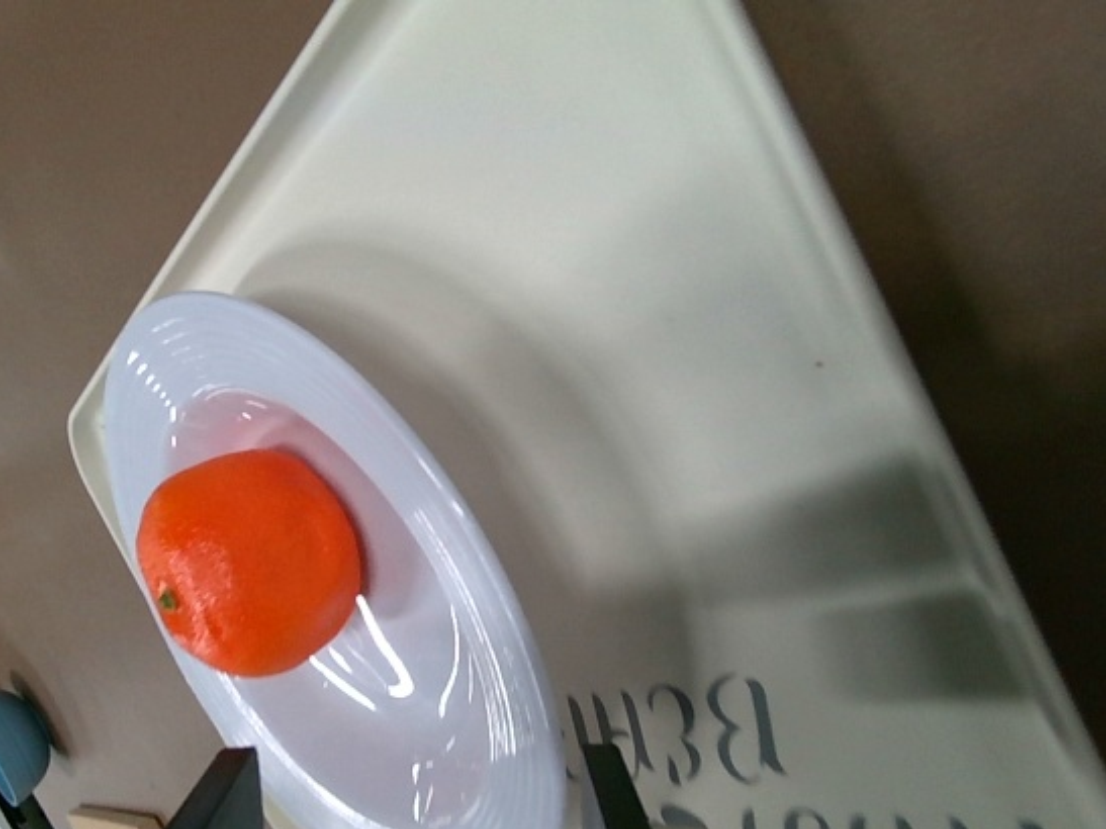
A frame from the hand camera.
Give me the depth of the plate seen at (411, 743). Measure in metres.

0.299

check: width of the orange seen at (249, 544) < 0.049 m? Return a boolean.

false

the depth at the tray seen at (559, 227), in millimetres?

169

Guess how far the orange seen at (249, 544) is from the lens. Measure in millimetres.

232

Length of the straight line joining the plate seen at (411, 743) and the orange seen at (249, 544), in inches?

4.5

